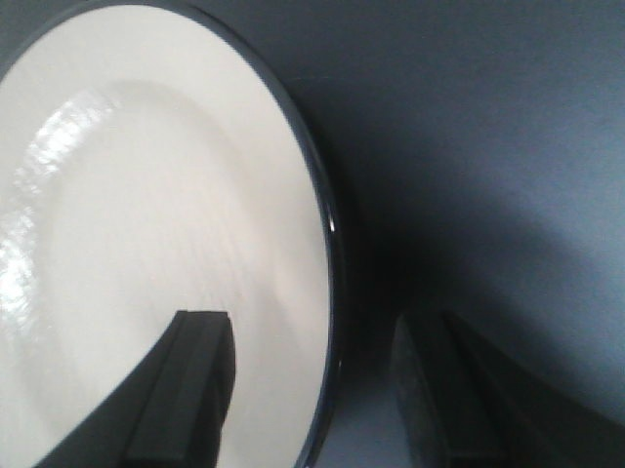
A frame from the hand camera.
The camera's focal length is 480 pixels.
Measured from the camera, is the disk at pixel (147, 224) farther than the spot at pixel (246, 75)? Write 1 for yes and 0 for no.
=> 1
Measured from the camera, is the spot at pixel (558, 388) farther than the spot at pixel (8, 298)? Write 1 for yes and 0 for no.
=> 0
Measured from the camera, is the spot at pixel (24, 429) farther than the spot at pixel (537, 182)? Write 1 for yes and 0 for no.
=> 1
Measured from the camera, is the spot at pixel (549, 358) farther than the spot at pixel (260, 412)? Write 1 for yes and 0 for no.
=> 0
